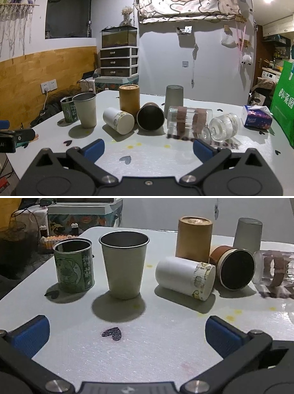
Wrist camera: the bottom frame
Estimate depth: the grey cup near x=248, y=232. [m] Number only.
0.466
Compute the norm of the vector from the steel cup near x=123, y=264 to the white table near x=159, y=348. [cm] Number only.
13.9
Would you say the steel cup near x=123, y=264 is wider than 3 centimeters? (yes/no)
Yes
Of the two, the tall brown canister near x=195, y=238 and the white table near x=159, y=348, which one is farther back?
tall brown canister
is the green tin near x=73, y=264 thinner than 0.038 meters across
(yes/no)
No
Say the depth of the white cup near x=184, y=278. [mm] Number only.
380
